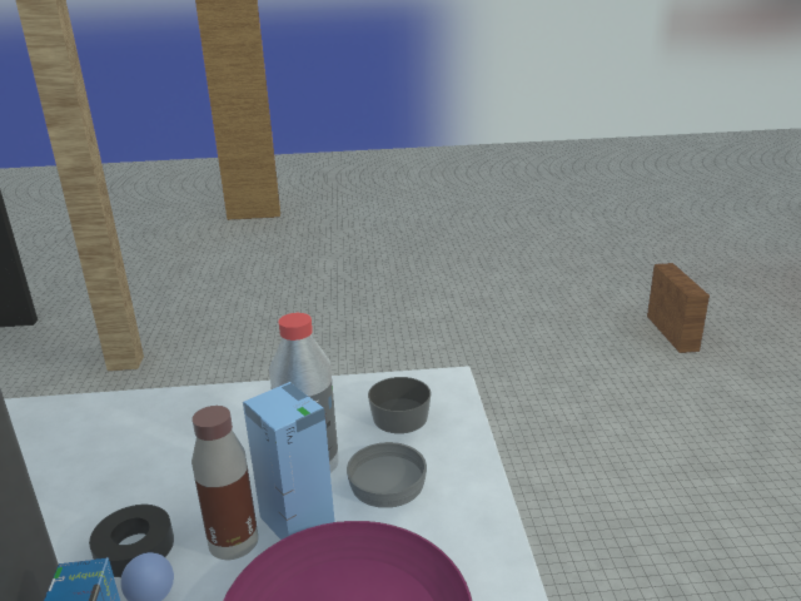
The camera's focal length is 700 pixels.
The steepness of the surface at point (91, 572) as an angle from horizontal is 0 degrees.
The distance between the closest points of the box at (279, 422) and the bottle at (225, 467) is 10mm.
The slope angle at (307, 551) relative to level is 38 degrees.
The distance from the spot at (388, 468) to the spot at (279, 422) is 173mm.
